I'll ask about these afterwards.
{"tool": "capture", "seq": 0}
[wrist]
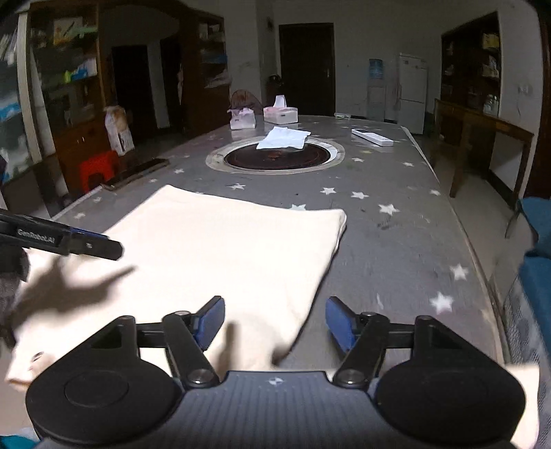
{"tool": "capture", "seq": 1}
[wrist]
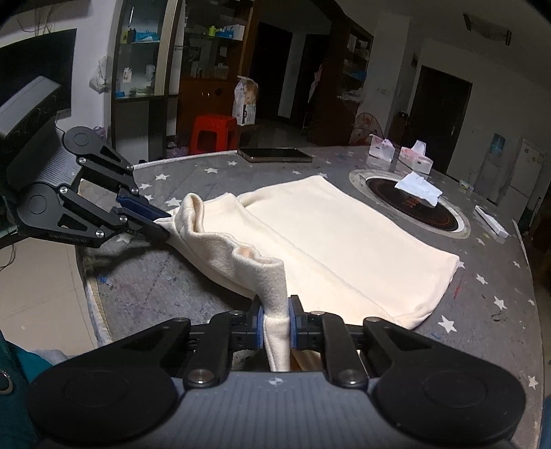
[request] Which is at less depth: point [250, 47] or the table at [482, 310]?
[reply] The table at [482, 310].
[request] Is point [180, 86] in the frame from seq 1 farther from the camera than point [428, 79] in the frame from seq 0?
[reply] No.
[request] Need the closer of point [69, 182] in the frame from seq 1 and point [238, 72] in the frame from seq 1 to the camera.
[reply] Point [69, 182] in the frame from seq 1.
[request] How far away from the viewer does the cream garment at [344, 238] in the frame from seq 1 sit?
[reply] About 12.0 inches.
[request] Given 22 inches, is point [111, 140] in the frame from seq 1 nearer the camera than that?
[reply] No.
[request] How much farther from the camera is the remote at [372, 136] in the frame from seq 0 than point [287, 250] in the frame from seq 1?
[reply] 15.0 inches.
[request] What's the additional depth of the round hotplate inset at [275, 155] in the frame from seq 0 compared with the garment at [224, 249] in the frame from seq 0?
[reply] About 11.6 inches.
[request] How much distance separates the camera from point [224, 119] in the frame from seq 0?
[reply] About 153.6 inches.
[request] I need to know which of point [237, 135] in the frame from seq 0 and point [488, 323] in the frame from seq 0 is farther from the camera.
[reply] Point [237, 135] in the frame from seq 0.
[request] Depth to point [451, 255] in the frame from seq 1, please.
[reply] About 11.7 inches.
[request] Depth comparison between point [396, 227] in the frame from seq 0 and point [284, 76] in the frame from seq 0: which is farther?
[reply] Point [284, 76] in the frame from seq 0.
